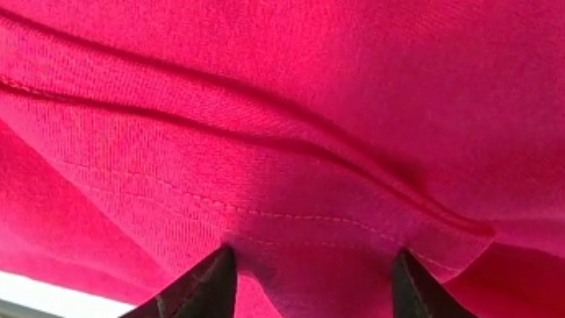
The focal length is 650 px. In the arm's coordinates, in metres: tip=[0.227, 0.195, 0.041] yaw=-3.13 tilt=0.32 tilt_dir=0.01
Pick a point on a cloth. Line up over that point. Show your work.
Cloth: at (370, 54)
Going straight down, the gripper lands at: (312, 263)
Gap right in the image ~ 0.010 m
Gap up in the image ~ 0.056 m
Image right, in the arm's axes = (cos(yaw), sin(yaw)) = (cos(-3.13), sin(-3.13)) = (-1.000, -0.012)
Image up, in the arm's axes = (-sin(yaw), cos(yaw)) = (0.012, -1.000)
Move = gap right * image right + gap up * image up = 0.010 * (-1.000, -0.012) + 0.056 * (0.012, -1.000) = (-0.009, -0.056) m
Goal = tip + move = (0.227, 0.195) + (-0.009, -0.056) = (0.218, 0.139) m
Distance to move = sqrt((-0.009)**2 + (-0.056)**2) = 0.057 m
Lined up to begin with (within 0.02 m)? 0.057 >= 0.02, so no
